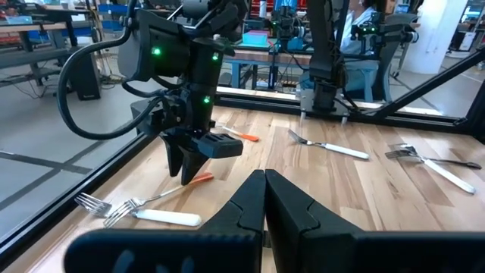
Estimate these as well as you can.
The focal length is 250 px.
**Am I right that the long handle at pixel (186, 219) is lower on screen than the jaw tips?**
yes

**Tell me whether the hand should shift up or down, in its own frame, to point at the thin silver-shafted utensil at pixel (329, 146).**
down

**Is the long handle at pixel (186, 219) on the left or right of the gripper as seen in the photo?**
left

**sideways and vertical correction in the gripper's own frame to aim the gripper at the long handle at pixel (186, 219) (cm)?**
left: 9, down: 15

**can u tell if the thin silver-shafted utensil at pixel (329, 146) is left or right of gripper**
right

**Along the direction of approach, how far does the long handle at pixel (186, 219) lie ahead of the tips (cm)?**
17

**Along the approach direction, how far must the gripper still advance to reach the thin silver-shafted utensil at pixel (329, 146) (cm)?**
39

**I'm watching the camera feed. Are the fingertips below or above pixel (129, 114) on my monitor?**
below

